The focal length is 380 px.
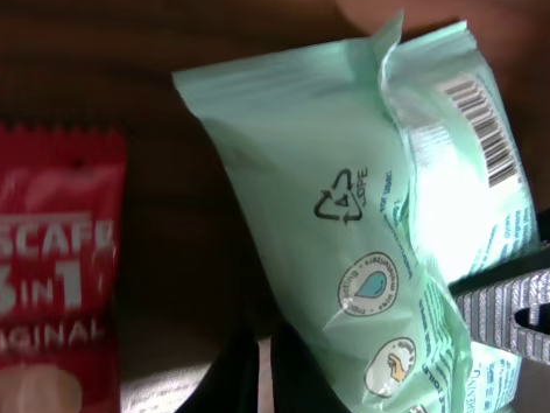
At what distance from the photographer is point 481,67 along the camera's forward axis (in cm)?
10.4

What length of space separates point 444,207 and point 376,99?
3.1 centimetres

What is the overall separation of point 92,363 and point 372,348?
59mm

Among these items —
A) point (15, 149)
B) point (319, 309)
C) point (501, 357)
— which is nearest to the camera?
point (15, 149)

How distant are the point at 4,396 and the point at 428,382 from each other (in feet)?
0.31

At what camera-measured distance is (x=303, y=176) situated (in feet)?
0.26

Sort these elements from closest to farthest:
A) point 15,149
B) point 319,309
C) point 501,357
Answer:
point 15,149, point 319,309, point 501,357

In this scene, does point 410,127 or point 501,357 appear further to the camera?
point 501,357

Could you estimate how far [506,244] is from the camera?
0.10 metres

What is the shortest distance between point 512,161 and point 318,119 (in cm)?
5.7

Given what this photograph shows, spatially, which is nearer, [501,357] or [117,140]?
[117,140]

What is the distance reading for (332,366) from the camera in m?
0.09

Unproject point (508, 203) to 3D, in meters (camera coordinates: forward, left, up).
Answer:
(0.099, -0.061, 0.001)

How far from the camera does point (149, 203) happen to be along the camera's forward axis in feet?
0.27

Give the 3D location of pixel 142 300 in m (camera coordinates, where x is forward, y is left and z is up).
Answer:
(0.085, 0.030, -0.021)

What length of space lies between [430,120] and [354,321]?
5.0 centimetres

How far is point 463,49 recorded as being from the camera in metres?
0.10

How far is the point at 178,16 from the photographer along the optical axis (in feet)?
0.25

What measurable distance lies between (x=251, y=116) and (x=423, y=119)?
1.65 inches

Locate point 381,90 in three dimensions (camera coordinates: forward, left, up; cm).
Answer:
(8.8, -2.5, 2.7)

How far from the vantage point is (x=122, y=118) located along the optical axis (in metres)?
0.08

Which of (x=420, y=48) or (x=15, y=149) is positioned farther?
(x=420, y=48)

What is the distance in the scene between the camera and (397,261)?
8.8 centimetres
